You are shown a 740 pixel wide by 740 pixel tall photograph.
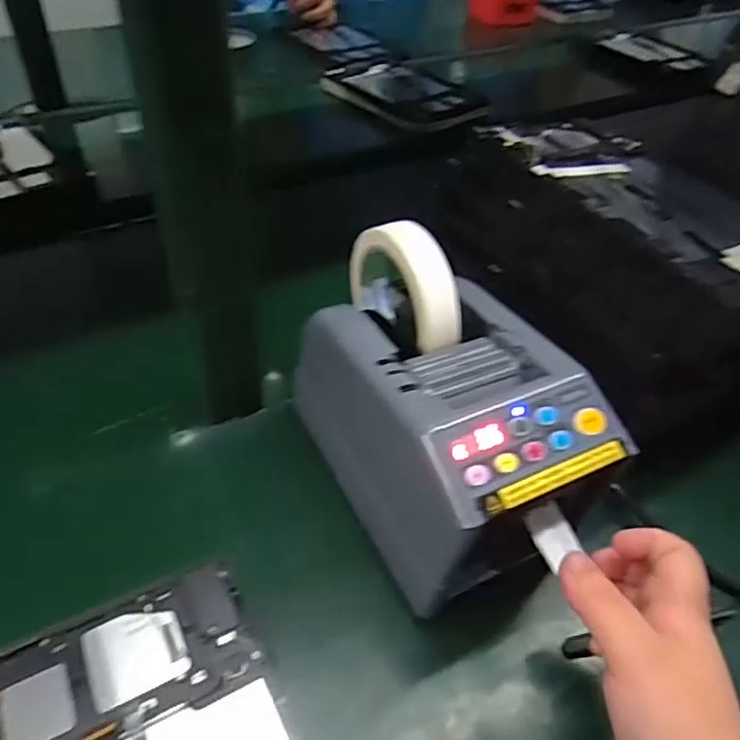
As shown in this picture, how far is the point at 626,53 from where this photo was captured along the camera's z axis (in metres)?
1.26

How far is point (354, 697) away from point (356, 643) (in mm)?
30

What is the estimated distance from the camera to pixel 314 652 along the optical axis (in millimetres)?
359

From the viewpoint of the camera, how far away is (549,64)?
1556mm

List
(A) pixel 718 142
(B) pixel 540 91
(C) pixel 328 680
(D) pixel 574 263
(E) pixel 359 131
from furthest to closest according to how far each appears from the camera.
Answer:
(B) pixel 540 91
(E) pixel 359 131
(A) pixel 718 142
(D) pixel 574 263
(C) pixel 328 680

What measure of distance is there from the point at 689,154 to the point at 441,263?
29.3cm

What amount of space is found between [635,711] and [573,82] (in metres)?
1.67

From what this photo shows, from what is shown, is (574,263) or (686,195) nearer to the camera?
(574,263)

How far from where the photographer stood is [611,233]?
0.39m

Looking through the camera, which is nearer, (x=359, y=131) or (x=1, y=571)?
(x=1, y=571)

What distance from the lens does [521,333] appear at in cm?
35.6

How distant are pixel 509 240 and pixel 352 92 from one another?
0.68m

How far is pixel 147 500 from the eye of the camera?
0.44m

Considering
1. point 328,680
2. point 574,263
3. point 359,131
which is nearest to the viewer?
point 328,680

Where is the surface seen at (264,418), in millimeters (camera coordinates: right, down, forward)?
(-79, 36, 462)

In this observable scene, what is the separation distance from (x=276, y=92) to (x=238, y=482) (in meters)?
0.90

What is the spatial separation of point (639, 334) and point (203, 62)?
11.76 inches

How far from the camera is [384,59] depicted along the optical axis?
3.628 feet

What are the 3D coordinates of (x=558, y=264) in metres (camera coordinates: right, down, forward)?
(0.131, -0.073, 0.429)

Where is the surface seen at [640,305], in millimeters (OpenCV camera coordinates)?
(169, -41, 387)

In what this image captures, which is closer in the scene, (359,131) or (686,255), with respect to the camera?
(686,255)

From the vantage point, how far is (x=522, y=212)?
45.1 centimetres

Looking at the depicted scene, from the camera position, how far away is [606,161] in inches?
19.39
